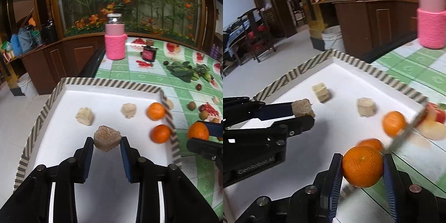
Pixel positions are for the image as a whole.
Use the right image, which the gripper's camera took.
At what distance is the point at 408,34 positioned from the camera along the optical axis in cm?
41.1

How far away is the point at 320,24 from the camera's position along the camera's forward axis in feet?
6.223

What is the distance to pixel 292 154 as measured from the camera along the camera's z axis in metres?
0.222

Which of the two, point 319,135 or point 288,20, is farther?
point 288,20

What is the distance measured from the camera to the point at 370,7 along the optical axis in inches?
44.32

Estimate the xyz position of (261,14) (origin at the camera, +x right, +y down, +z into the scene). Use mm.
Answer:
(-1642, -2052, 2824)

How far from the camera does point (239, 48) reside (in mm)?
3052

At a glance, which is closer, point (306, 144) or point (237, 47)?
point (306, 144)

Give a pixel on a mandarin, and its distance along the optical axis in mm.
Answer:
[363,166], 100 mm

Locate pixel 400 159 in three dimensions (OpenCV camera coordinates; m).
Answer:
(0.079, 0.060, 0.183)

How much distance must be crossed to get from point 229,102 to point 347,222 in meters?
0.190

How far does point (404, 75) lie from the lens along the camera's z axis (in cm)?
28.8

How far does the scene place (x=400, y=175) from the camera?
88mm

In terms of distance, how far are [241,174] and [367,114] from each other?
0.180 meters

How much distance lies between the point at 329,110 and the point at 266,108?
0.106m

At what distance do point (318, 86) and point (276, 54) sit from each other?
9.416 ft

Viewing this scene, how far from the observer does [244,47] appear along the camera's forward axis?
3.167m

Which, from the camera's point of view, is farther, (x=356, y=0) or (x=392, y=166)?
(x=356, y=0)
